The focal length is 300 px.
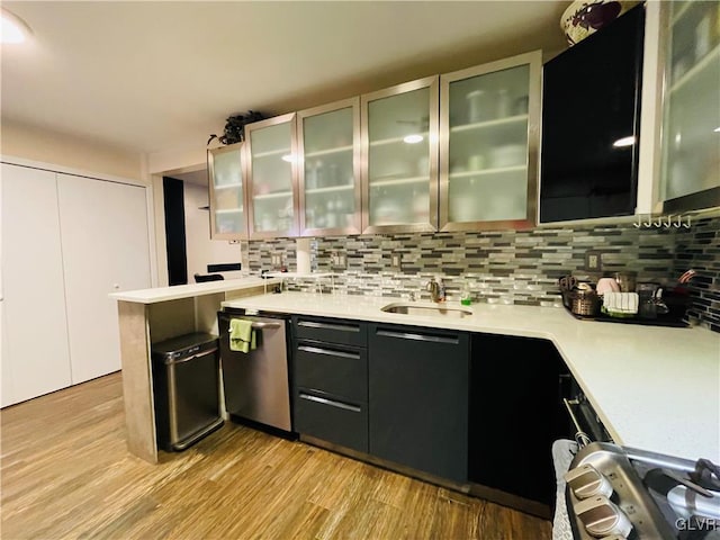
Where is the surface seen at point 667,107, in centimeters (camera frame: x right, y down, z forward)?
(108, -57, 104)

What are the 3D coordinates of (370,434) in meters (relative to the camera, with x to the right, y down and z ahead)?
(0.06, 0.96, 1.72)

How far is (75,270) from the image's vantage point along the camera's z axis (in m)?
2.83

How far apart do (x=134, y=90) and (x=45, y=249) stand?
5.65 ft

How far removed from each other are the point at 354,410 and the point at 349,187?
1.43 m

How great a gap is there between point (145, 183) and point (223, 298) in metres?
2.16

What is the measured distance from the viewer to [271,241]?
2756 mm

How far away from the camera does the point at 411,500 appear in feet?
5.04

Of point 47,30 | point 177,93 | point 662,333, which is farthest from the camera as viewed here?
point 177,93

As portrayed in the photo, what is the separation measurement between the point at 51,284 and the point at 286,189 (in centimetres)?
237

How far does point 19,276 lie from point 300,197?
8.28ft

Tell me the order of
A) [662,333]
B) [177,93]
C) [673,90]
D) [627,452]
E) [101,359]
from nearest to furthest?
[627,452] → [673,90] → [662,333] → [177,93] → [101,359]

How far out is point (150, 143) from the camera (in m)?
3.06

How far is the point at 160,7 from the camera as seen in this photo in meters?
1.35

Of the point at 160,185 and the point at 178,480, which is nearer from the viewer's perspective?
the point at 178,480

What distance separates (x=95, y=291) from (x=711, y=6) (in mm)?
4368

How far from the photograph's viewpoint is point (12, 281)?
8.06 ft

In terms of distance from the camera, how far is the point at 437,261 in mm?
2092

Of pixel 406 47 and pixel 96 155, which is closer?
pixel 406 47

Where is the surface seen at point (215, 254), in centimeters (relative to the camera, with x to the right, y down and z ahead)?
(-257, -27, 527)

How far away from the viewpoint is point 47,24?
144 cm

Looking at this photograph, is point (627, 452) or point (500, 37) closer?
point (627, 452)

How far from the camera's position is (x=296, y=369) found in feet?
6.24
